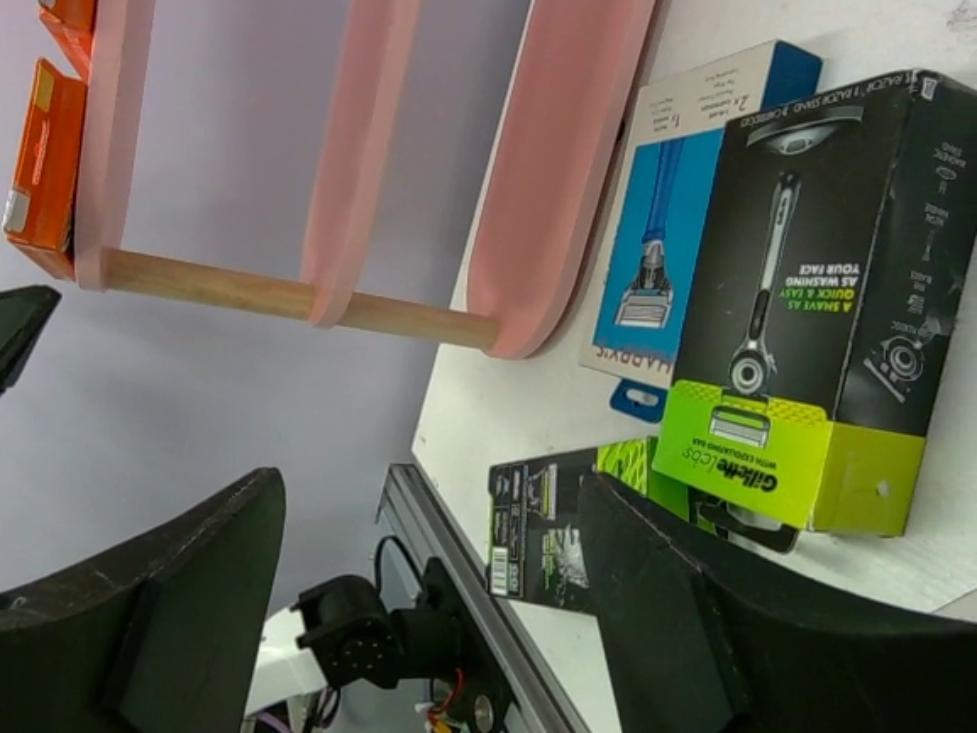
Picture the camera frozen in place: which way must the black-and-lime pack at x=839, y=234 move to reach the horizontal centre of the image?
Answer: Left.
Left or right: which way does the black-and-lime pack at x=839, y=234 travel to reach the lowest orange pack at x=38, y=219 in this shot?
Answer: Left.
